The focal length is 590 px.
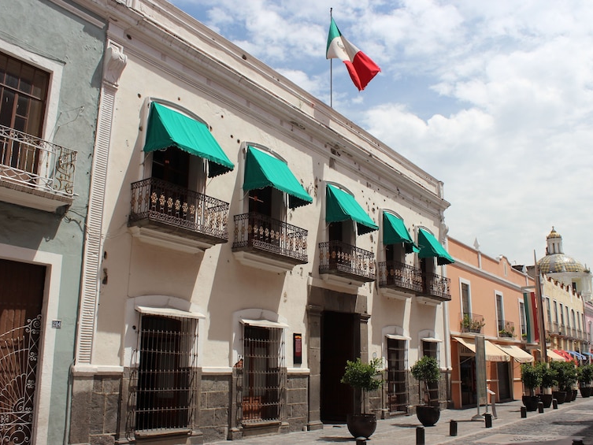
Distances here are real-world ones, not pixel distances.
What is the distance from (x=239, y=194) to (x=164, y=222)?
127 inches

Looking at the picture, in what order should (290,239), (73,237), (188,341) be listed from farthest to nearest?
(290,239) > (188,341) > (73,237)

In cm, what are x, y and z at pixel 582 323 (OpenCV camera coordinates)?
(2241, 790, 4576)

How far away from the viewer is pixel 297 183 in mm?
14666

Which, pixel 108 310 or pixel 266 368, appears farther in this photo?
pixel 266 368

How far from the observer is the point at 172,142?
1116 cm

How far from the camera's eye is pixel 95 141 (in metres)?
10.8

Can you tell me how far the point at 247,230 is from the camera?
44.4ft

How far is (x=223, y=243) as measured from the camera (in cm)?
1311

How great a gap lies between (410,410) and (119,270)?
1260 cm

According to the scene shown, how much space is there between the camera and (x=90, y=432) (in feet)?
32.7

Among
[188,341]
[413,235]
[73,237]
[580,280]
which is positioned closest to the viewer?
[73,237]

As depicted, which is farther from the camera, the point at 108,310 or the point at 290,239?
the point at 290,239

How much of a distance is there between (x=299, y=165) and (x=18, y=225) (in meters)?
8.33

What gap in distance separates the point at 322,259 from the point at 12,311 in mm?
8752

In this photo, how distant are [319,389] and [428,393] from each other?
6.61 metres

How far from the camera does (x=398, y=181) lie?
21.1 metres

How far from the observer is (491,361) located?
2497cm

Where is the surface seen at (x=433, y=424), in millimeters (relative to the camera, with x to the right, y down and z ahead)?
(3891, 5723, 16640)

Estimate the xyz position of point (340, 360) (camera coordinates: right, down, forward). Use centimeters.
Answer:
(133, 416, 1776)

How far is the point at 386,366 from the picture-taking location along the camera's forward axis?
61.7 ft

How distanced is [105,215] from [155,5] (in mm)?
4774

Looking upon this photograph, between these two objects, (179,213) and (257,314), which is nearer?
(179,213)
